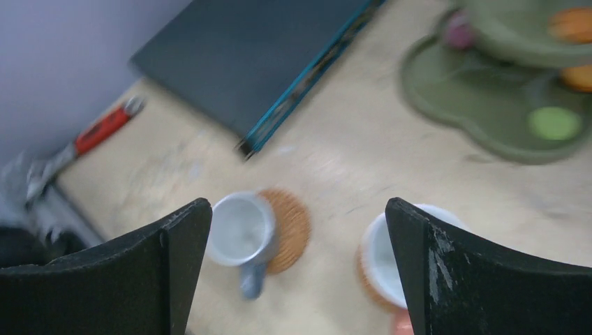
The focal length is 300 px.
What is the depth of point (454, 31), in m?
0.43
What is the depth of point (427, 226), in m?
0.10
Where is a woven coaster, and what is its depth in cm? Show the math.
Position in the image: (290, 211)
Opposite edges: (282, 189), (291, 265)
Size in the image = √((291 - 282)² + (265 - 189)²) = 77 px
True size ≈ 9.6 cm
Depth = focal length × true size / size in the image = 300 × 9.6 / 77 = 37.4 cm
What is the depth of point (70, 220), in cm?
44.1
